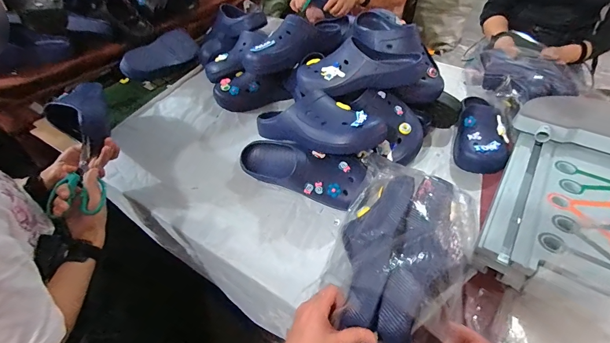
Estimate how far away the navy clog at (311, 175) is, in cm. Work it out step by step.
Opposite edges: (243, 149), (361, 188)
True size ≈ 25.2 cm
Apparent size = √((361 - 243)² + (188 - 149)²) = 124 px
Focal length ≈ 320 px
Depth = focal length · true size / apparent size = 320 · 25.2 / 124 = 65.0 cm
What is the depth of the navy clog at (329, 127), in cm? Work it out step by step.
Opposite edges: (259, 115), (377, 145)
True size ≈ 25.0 cm
Apparent size = √((377 - 259)² + (145 - 115)²) = 122 px
Depth = focal length · true size / apparent size = 320 · 25.0 / 122 = 65.6 cm
